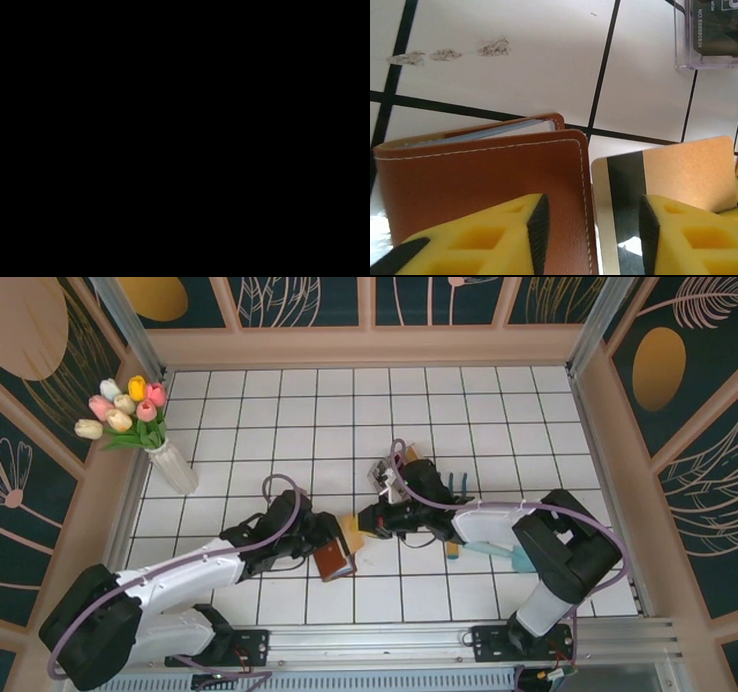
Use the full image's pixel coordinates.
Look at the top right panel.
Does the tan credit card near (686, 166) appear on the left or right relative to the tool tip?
Right
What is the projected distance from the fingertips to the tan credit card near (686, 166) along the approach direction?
1.3 centimeters
